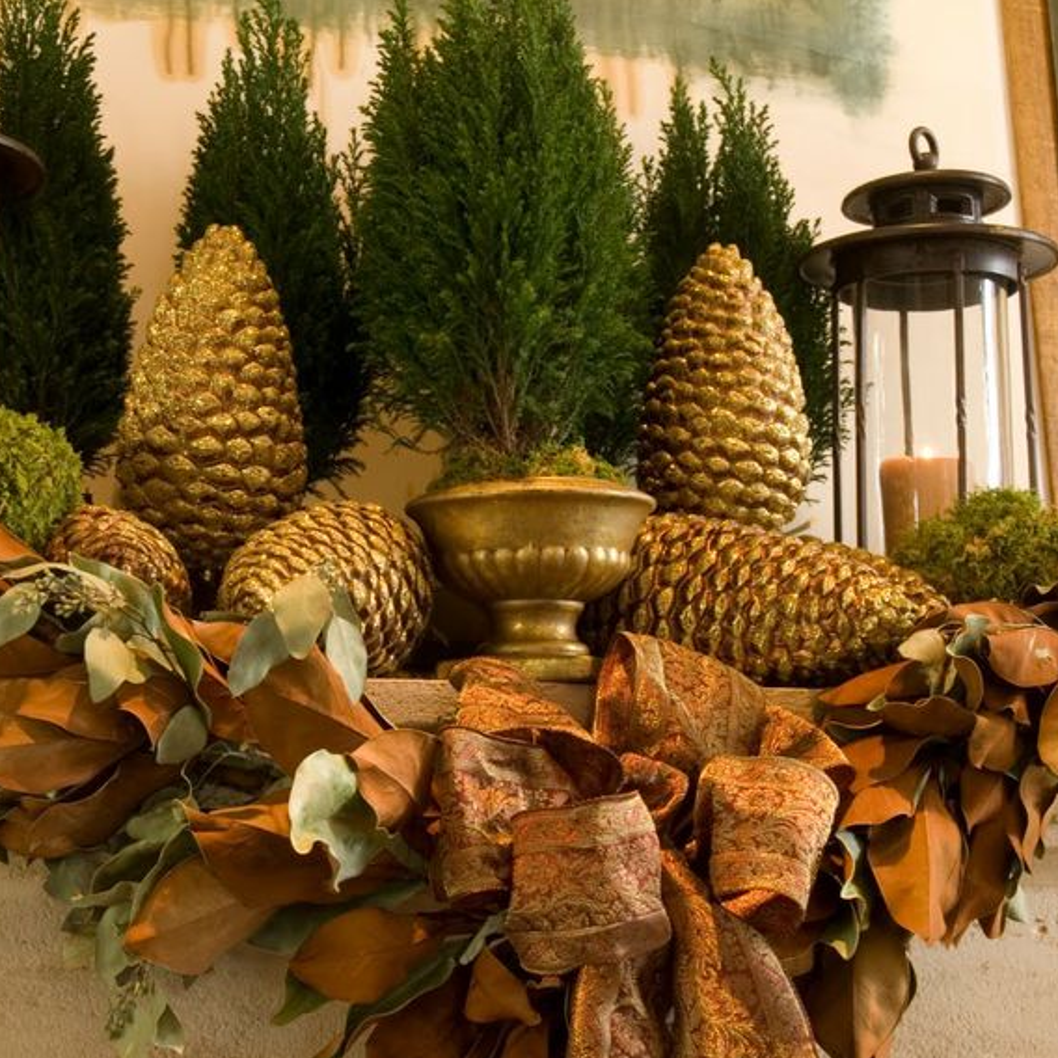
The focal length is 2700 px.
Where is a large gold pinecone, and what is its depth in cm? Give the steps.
Pixel: (213, 408)
Opposite edges: (205, 576), (226, 230)
Span in pixels = sqrt((226 - 205)**2 + (576 - 230)**2) = 347 px
Actual span ~ 26.4 cm
Depth = focal length * actual span / span in pixels = 2700 * 26.4 / 347 = 205.4 cm
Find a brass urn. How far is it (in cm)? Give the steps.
Pixel: (535, 557)
Opposite edges: (420, 494), (598, 596)
Span in pixels = sqrt((598 - 420)**2 + (596 - 494)**2) = 205 px
Actual span ~ 15.0 cm
Depth = focal length * actual span / span in pixels = 2700 * 15.0 / 205 = 197.6 cm
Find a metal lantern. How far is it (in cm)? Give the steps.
Pixel: (928, 343)
Opposite edges: (919, 520), (932, 135)
Span in pixels = sqrt((932 - 919)**2 + (520 - 135)**2) = 385 px
Actual span ~ 32.3 cm
Depth = focal length * actual span / span in pixels = 2700 * 32.3 / 385 = 226.5 cm
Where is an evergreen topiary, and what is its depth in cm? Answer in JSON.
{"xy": [58, 218], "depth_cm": 213.6}
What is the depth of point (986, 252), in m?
2.21
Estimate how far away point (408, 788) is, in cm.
171.7
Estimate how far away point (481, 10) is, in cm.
209.7
